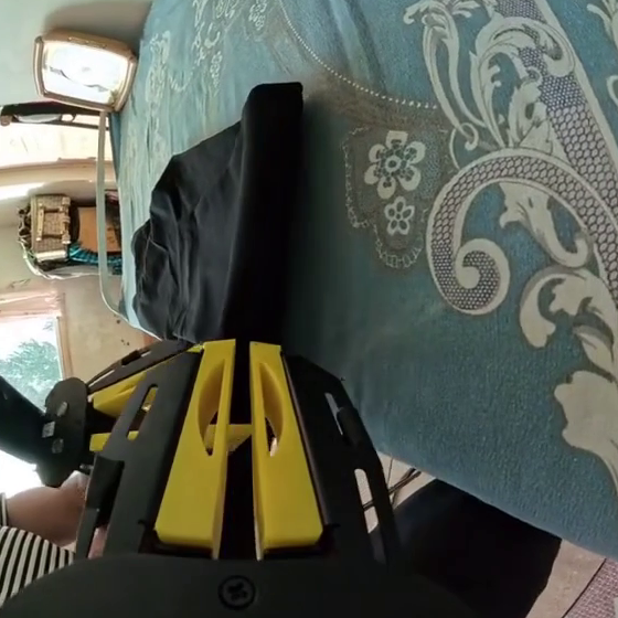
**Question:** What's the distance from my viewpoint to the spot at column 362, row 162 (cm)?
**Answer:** about 21.1 cm

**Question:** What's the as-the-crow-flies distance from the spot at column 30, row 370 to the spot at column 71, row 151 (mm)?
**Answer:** about 2805 mm

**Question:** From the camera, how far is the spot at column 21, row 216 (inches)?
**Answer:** about 82.1 in

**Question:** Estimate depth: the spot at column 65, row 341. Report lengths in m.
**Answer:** about 2.961 m

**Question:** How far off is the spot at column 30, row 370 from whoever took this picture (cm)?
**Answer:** about 277.7 cm

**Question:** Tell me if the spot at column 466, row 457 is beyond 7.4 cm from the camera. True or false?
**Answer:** true

